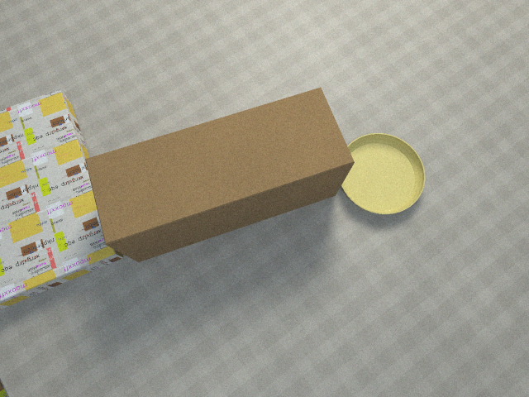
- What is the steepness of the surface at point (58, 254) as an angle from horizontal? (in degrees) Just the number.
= 0
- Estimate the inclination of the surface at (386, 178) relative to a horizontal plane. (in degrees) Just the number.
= 0
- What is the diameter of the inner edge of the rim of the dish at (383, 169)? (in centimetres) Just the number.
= 8.1
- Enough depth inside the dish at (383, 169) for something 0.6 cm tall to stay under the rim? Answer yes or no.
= yes
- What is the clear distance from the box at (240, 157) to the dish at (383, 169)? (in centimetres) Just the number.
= 0.6
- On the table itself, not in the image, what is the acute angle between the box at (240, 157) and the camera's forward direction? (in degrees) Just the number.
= 69
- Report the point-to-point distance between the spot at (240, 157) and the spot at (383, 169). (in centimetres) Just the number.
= 16.1
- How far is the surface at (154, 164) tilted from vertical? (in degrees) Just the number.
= 90
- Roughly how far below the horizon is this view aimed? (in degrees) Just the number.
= 72
